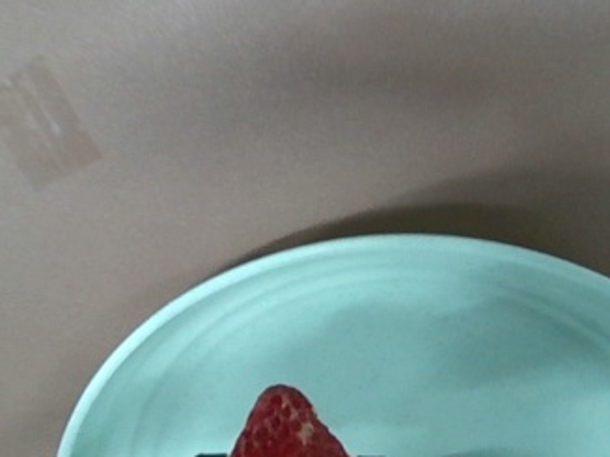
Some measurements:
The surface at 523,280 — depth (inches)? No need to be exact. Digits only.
7
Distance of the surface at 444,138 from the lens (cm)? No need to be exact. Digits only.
18
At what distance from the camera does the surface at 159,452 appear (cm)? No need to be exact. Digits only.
21
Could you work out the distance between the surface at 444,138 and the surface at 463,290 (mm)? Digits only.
38
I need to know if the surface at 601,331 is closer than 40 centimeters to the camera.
Yes
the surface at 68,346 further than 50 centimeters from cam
No
